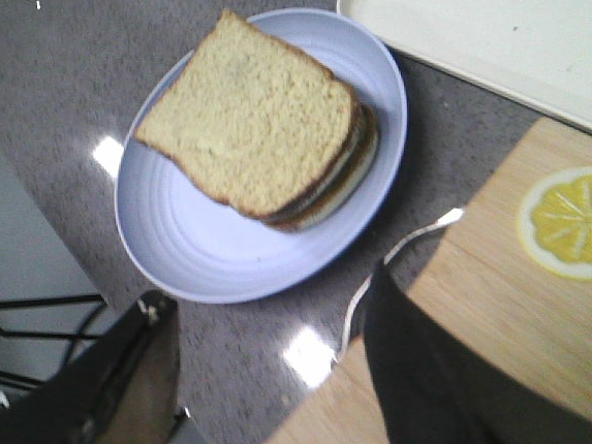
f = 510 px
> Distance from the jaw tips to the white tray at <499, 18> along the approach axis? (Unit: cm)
~23.8 cm
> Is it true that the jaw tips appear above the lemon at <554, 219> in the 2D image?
No
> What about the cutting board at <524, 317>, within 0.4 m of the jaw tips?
Yes
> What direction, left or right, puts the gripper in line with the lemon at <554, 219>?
Right
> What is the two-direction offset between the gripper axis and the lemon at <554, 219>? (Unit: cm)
13.8 cm right; 3.1 cm down
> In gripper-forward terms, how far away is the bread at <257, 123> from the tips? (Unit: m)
~0.207 m
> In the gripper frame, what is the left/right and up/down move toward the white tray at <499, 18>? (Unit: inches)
5.7 in right; 2.2 in up
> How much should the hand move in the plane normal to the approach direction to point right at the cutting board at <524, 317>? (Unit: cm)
12.0 cm right; 7.1 cm down
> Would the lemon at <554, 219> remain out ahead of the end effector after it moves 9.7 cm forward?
Yes
